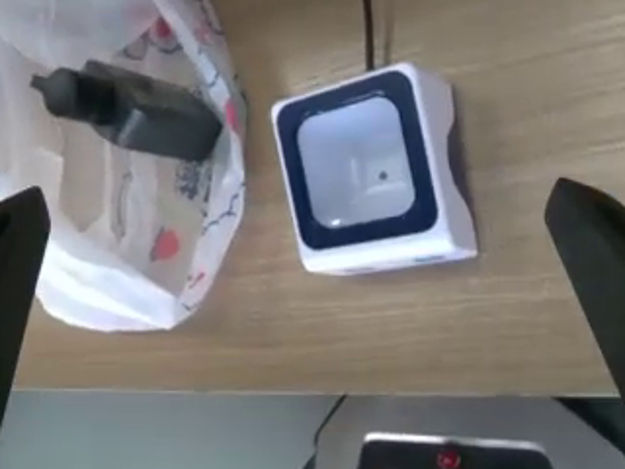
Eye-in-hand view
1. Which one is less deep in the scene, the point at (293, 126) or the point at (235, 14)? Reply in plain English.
The point at (293, 126) and the point at (235, 14) differ in depth, and the closer of them is the point at (293, 126).
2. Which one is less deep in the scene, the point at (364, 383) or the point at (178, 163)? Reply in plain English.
The point at (364, 383) and the point at (178, 163) differ in depth, and the closer of them is the point at (364, 383).
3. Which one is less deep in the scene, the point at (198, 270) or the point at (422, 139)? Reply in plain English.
The point at (198, 270) and the point at (422, 139) differ in depth, and the closer of them is the point at (422, 139).
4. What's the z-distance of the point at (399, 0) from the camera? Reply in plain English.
Along the camera's viewing axis, the point at (399, 0) is 394 millimeters out.
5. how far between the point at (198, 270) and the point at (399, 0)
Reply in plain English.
The distance of the point at (198, 270) from the point at (399, 0) is about 216 millimeters.
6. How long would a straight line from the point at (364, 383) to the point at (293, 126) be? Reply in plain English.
The real-world distance between the point at (364, 383) and the point at (293, 126) is approximately 162 millimeters.
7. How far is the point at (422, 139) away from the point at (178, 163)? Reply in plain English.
The distance from the point at (422, 139) to the point at (178, 163) is 214 millimeters.
